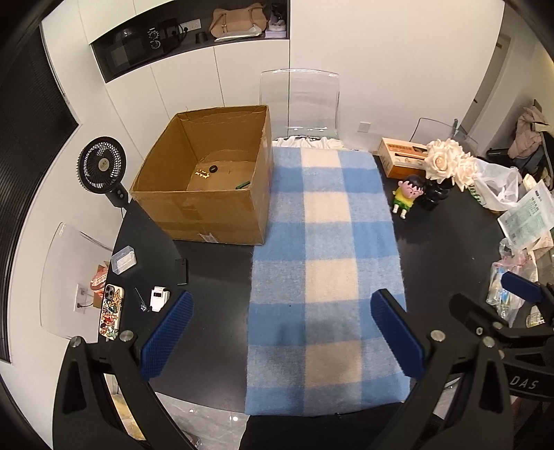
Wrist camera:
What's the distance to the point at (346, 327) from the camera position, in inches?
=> 17.1 inches
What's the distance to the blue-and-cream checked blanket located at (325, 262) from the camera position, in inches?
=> 20.0 inches
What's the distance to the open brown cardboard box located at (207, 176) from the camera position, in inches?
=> 24.9 inches
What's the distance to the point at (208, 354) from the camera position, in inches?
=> 15.9 inches
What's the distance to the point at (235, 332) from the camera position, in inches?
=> 17.0 inches
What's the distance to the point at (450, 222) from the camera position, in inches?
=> 22.1 inches
